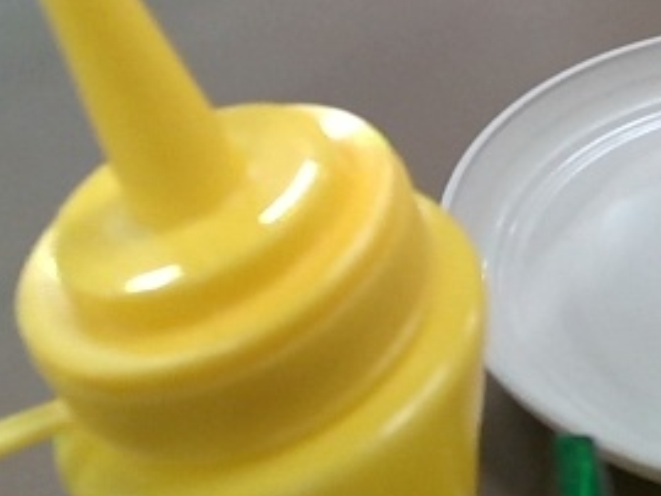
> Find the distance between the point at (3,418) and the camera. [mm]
Approximately 310 mm.
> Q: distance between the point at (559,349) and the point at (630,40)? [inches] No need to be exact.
Approximately 7 in.
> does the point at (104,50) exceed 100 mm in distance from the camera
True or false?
False.
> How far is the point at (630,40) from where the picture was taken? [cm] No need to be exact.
Approximately 39 cm.
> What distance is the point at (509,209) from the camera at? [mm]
Approximately 297 mm.
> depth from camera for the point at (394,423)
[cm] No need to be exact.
Approximately 8 cm.
